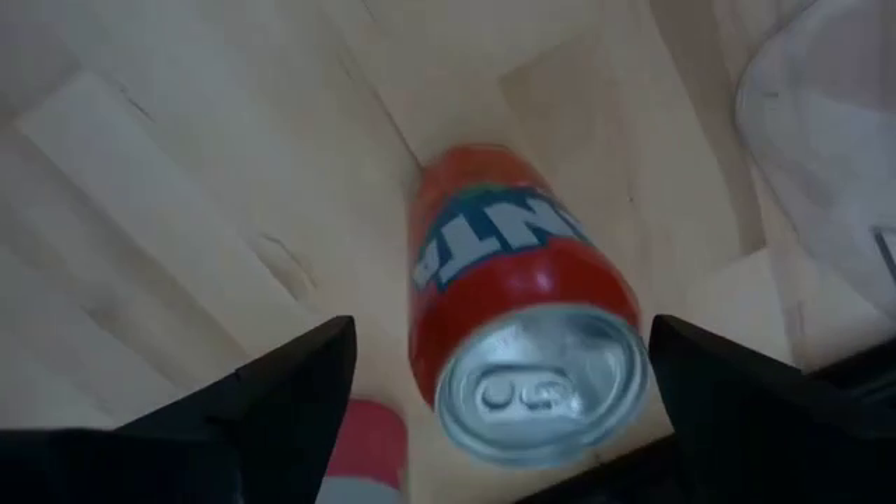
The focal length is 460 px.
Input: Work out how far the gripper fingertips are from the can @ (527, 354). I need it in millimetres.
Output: 9 millimetres
